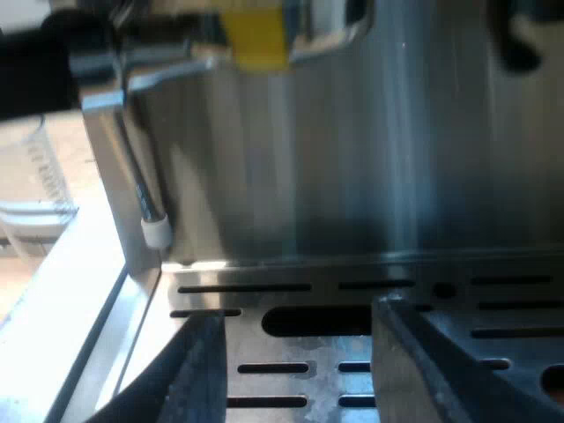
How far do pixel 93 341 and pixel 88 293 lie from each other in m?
0.035

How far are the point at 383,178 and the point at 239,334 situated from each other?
96 millimetres

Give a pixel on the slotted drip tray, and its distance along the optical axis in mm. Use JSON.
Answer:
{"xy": [291, 382], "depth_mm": 213}

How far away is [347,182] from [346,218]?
1.9cm

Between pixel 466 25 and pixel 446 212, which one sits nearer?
pixel 466 25

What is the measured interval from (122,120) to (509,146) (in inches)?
6.54

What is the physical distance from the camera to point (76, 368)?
0.242m

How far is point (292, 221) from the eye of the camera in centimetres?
26.3

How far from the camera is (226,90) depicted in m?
0.226

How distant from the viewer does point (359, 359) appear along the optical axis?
0.219 metres

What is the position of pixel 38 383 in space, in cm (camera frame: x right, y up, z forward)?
(-10.9, -7.0, 23.5)

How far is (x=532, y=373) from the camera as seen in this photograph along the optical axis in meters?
0.204

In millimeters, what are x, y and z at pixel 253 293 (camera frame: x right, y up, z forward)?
(-18, -35, 259)

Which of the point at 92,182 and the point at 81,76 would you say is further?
the point at 92,182

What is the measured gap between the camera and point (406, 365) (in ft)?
0.318

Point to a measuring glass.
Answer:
(34, 177)

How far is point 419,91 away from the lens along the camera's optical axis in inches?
8.77

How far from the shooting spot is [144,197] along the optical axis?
0.252 m

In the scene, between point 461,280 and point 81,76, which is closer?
point 81,76
